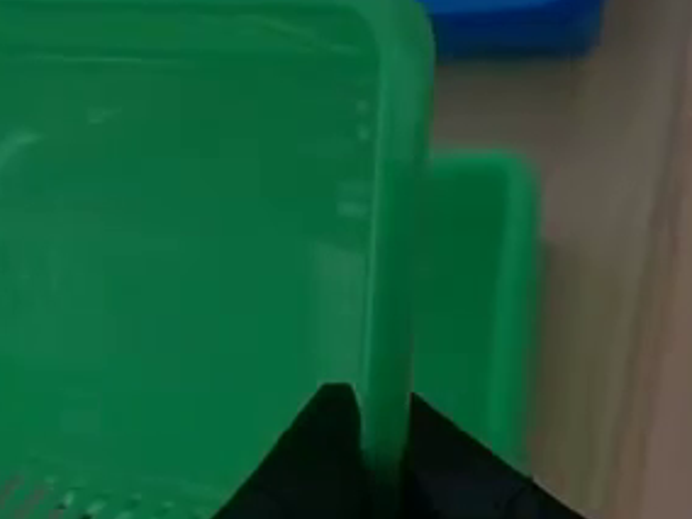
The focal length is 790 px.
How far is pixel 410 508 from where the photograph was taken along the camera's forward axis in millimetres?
82

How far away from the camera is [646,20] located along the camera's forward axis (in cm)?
23.9

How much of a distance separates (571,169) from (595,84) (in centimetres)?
2.6

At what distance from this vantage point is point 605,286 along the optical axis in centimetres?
23.6

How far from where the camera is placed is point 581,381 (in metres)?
0.24

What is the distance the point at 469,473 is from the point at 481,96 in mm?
202

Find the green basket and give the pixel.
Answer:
[478, 298]

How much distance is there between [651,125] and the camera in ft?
0.77

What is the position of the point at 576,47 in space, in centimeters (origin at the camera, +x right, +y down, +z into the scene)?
(6.7, -6.2, 23.9)

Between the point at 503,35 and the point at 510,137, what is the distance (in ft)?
0.21

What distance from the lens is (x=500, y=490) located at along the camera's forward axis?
7.4 cm

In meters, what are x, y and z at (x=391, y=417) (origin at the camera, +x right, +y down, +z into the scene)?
(0.005, 0.018, 0.088)

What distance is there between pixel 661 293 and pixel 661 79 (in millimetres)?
158

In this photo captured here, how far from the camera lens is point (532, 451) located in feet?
0.79

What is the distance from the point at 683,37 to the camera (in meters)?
0.23
